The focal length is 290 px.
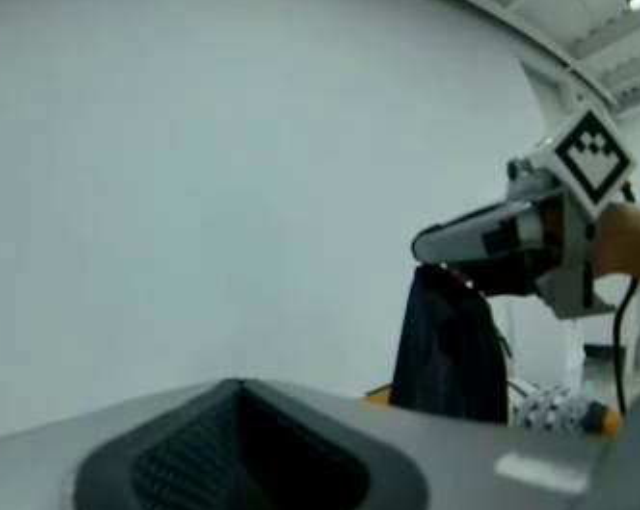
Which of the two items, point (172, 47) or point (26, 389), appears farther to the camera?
point (172, 47)

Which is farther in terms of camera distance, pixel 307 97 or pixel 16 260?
pixel 307 97

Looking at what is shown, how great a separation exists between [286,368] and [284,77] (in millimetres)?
1306

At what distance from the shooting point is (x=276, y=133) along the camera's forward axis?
3.946ft

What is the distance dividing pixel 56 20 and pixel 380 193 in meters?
1.779

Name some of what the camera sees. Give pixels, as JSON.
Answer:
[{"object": "dark bag", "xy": [446, 345]}]

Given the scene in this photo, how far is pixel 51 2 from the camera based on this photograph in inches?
27.57

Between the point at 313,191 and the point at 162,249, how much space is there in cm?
67.6

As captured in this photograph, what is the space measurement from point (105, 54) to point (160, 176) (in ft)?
2.128

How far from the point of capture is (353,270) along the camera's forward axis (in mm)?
1335

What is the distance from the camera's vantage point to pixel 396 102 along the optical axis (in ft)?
5.192

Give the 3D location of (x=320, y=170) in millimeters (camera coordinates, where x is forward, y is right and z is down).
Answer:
(1292, 14, -376)

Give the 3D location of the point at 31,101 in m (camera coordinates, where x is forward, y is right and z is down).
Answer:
(0.683, -1.088, -0.634)

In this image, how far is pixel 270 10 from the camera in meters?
1.264

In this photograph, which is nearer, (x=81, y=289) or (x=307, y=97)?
(x=81, y=289)

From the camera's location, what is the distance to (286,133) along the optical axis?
4.020 feet

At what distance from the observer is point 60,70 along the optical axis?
0.746 meters

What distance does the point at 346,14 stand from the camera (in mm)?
1511
